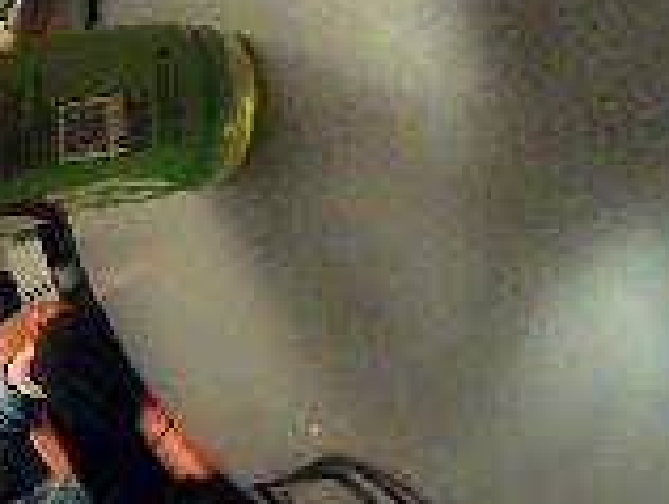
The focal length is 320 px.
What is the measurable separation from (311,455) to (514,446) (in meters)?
0.099

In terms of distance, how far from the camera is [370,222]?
7.8 centimetres

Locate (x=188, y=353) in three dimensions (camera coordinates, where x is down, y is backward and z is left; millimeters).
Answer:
(58, -183, 91)

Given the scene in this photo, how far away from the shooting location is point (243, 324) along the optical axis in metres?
0.131

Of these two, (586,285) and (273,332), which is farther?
(273,332)

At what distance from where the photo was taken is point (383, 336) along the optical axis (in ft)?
0.280

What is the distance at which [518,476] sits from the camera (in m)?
0.065

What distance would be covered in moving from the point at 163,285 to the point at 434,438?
0.165 m

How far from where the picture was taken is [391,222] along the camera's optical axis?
0.242ft

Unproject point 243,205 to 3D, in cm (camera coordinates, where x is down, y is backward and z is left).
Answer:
(-1.6, -11.0, 3.1)

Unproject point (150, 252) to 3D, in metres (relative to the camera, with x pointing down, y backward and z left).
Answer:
(-0.004, -0.179, 0.108)

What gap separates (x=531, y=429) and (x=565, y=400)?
1.4 centimetres

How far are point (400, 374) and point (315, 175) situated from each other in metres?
0.060

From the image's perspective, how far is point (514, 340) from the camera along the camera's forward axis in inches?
2.33

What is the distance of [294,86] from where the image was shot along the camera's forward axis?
0.083 meters

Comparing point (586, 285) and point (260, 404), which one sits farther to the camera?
point (260, 404)

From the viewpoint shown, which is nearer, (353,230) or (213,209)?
(353,230)

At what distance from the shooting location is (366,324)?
0.289 ft

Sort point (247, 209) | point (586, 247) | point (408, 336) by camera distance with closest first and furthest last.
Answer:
point (586, 247), point (408, 336), point (247, 209)

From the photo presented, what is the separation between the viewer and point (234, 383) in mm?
154

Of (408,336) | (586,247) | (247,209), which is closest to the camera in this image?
(586,247)

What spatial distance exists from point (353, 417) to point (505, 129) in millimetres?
99

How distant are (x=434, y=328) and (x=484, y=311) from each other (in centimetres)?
1.4
